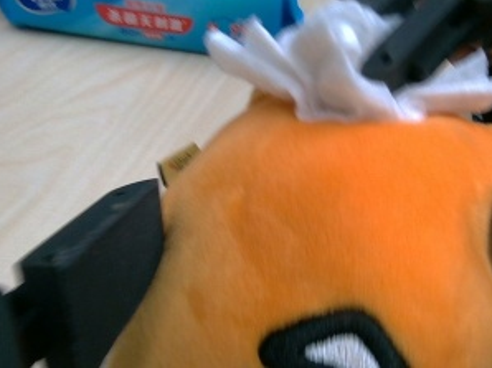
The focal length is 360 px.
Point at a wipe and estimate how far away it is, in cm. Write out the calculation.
Location: (301, 65)
Opposite edges: (355, 0), (355, 121)
Span in pixels = 121 - 0 = 121 px
True span: about 3.4 cm
Depth = focal length * true span / span in pixels = 360 * 3.4 / 121 = 10.1 cm
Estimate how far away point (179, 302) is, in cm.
7.4
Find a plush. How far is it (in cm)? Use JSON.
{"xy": [329, 269], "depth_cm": 7.0}
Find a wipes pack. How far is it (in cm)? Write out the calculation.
Location: (147, 9)
Opposite edges: (4, 12), (301, 12)
Span in pixels = 301 - 4 = 297 px
True span: about 19.8 cm
Depth = focal length * true span / span in pixels = 360 * 19.8 / 297 = 24.0 cm
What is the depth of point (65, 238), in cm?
6.0
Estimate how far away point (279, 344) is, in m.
0.065
